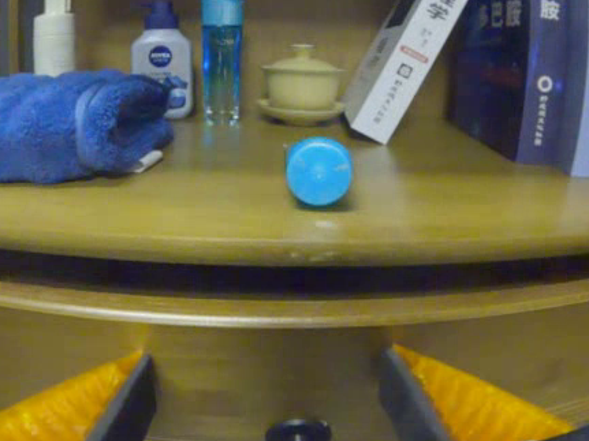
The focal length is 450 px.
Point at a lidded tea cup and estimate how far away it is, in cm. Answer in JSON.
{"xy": [304, 85], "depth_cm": 39.7}
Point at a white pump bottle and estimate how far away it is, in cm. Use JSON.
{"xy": [52, 23], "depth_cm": 36.3}
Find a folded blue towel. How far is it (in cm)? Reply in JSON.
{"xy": [30, 126], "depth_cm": 21.4}
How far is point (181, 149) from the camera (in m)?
0.33
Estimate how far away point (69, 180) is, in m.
0.24
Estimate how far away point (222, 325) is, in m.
0.14
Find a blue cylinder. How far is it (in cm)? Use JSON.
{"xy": [319, 169], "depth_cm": 20.9}
